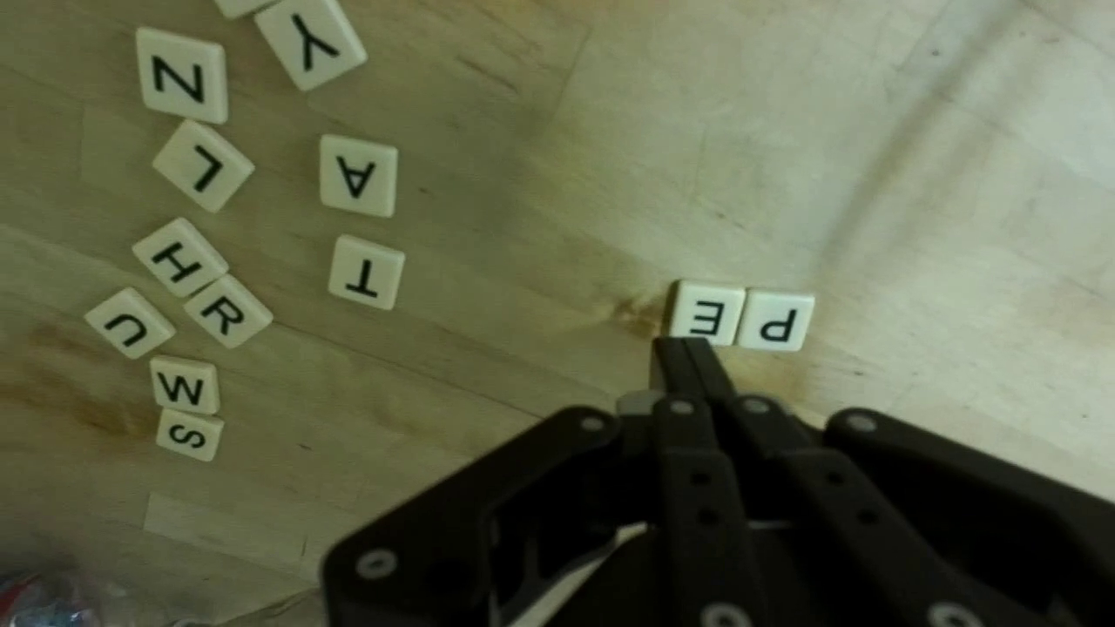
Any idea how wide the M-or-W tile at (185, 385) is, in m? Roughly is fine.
0.02 metres
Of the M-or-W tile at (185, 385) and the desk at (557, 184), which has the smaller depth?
The desk
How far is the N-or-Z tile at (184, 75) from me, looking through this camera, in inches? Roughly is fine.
6 inches
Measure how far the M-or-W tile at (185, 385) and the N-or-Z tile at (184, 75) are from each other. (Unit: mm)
98 millimetres
